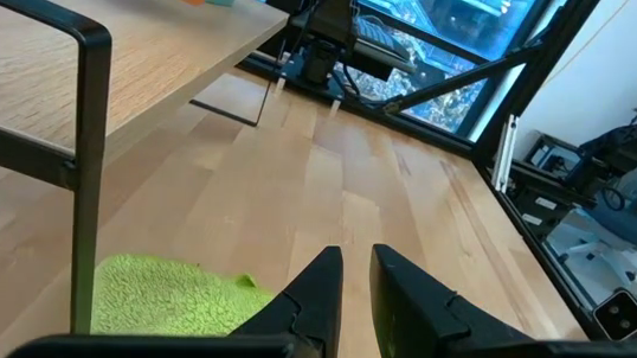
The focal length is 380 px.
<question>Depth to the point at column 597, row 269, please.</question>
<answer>around 121 in</answer>
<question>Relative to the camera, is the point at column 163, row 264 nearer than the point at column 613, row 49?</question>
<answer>yep</answer>
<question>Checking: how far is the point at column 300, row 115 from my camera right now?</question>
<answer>around 25 in</answer>
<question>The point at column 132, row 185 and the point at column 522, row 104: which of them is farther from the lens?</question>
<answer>the point at column 522, row 104</answer>
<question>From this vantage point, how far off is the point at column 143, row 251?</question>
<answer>around 11 in</answer>
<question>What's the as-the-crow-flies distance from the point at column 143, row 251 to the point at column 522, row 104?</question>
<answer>around 28 in</answer>
